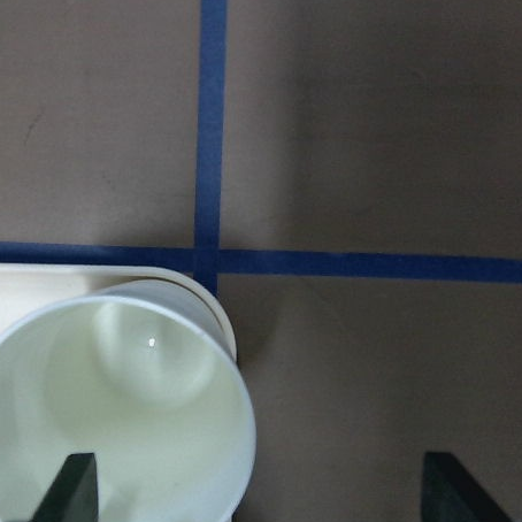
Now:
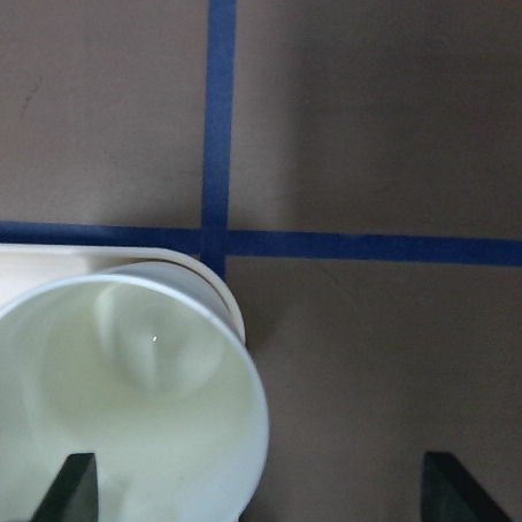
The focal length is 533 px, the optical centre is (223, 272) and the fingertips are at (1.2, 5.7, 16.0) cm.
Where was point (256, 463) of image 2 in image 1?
[245, 471]
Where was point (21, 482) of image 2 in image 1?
[25, 487]
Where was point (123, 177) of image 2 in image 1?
[120, 200]
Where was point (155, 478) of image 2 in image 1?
[151, 484]
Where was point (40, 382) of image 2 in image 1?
[43, 395]
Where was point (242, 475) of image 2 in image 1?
[231, 481]
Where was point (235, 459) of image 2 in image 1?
[225, 464]
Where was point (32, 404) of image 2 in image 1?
[36, 415]
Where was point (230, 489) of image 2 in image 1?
[221, 494]
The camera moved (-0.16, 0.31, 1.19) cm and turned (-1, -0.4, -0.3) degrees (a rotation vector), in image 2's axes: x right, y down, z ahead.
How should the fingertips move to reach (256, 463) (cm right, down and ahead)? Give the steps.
In image 1: (245, 471)
Lens distortion: small
Corrected for the turn = (245, 471) rotated by (1, 0.4, 0.3) degrees = (248, 461)
Disparity in x = 248 - 256 = -8 px, too small to triangulate
Depth: about 13.9 cm
Right of the camera = (x - centre x) * depth / focal length = (256 - 223) * 13.9 / 533 = 0.9 cm
Down from the camera = (y - centre y) * depth / focal length = (463 - 272) * 13.9 / 533 = 5.0 cm
From the fingertips = (right, down, depth) - fingertips = (0.9, 5.0, 13.9) - (1.2, 5.7, 16.0) = (-0.3, -0.7, -2.1) cm
Would the fingertips close on that exact spot? maybe
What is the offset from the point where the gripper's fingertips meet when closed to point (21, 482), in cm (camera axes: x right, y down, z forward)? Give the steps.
In image 1: (25, 487)
Lens distortion: small
Corrected for the turn = (25, 487) rotated by (1, 0.4, 0.3) degrees = (29, 475)
Disparity in x = 29 - 21 = 8 px, too small to triangulate
Depth: about 15.1 cm
Right of the camera = (x - centre x) * depth / focal length = (21 - 223) * 15.1 / 533 = -5.7 cm
Down from the camera = (y - centre y) * depth / focal length = (482 - 272) * 15.1 / 533 = 5.9 cm
From the fingertips = (right, down, depth) - fingertips = (-5.7, 5.9, 15.1) - (1.2, 5.7, 16.0) = (-6.9, 0.2, -0.9) cm
Would the fingertips close on that exact spot? no
